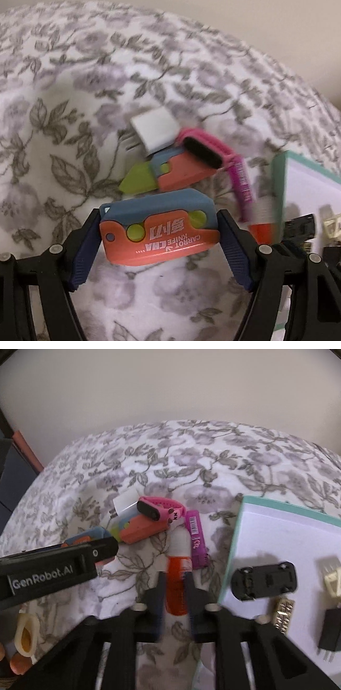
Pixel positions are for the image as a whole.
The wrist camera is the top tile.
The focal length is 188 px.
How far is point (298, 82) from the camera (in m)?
0.335
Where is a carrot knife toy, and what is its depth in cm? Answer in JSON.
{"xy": [159, 231], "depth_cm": 10.1}
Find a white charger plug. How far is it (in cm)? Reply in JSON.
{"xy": [155, 132], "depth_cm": 18.5}
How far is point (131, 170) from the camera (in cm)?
18.3
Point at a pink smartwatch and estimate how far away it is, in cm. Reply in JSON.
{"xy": [202, 149], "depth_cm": 17.7}
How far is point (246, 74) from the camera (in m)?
0.291
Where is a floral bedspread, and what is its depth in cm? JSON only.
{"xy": [7, 137], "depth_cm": 17.9}
